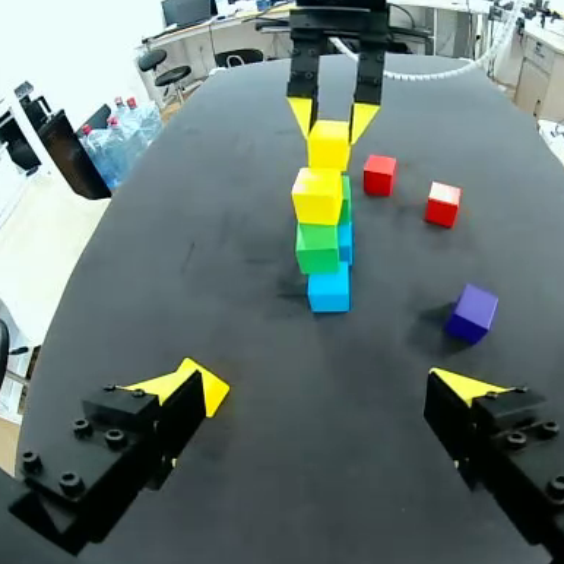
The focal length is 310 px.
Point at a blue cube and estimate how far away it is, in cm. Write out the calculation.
Location: (326, 290)
Opposite edges: (307, 287), (349, 287)
Apparent span = 349 - 307 = 42 px
True span ≈ 3.2 cm
Distance = focal length * true span / apparent span = 310 * 3.2 / 42 = 23.6 cm
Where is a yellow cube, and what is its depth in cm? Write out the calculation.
Location: (317, 187)
Opposite edges: (317, 170), (317, 224)
Apparent span = 224 - 170 = 54 px
True span ≈ 3.9 cm
Distance = focal length * true span / apparent span = 310 * 3.9 / 54 = 22.4 cm
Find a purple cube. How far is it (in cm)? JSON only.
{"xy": [469, 323], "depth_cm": 20.1}
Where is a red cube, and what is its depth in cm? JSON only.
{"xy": [379, 167], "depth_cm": 30.8}
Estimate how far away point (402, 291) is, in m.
0.25
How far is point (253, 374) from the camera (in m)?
0.22
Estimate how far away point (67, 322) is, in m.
0.27
